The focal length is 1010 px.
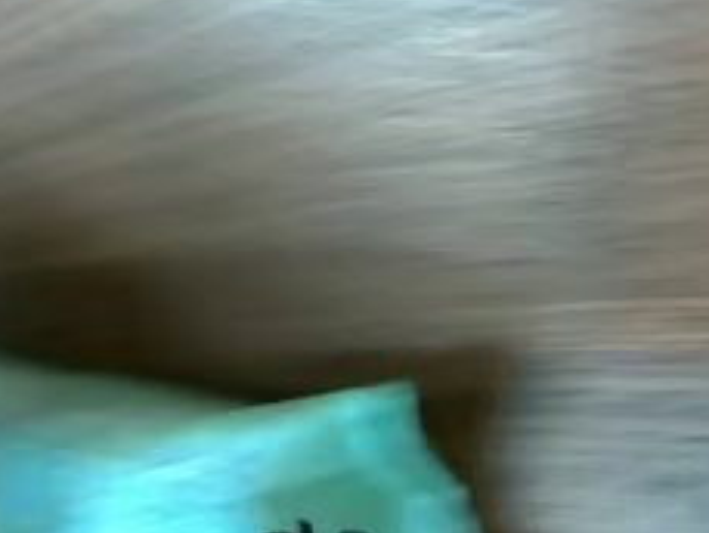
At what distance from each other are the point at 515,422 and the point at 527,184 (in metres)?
0.030

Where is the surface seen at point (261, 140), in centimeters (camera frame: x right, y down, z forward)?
(-1.2, -1.6, 12.6)

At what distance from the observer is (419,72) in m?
0.108

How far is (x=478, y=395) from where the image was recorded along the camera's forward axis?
0.120 m

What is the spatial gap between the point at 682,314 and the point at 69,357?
0.359ft

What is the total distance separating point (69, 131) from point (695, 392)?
96mm

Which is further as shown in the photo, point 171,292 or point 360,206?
point 171,292

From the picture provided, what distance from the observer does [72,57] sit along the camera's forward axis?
0.470ft

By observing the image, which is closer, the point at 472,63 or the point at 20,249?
the point at 472,63

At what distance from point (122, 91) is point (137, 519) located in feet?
0.204

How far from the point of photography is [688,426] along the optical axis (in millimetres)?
105

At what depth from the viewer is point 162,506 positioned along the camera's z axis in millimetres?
145

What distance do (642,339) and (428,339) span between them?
0.089 ft

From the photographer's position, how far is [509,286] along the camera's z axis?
112mm

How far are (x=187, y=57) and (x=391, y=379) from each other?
0.049m

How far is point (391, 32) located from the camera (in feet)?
0.356

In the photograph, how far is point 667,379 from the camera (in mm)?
104

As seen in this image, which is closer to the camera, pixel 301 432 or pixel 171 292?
pixel 301 432

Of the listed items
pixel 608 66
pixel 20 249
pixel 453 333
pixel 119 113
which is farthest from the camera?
pixel 20 249

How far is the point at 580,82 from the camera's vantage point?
98 mm

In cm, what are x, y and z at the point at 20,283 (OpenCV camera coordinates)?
(-5.9, 0.3, 17.4)

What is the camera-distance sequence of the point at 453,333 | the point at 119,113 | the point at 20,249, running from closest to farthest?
the point at 453,333
the point at 119,113
the point at 20,249

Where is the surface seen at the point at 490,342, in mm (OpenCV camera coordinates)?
(15, 9, 116)
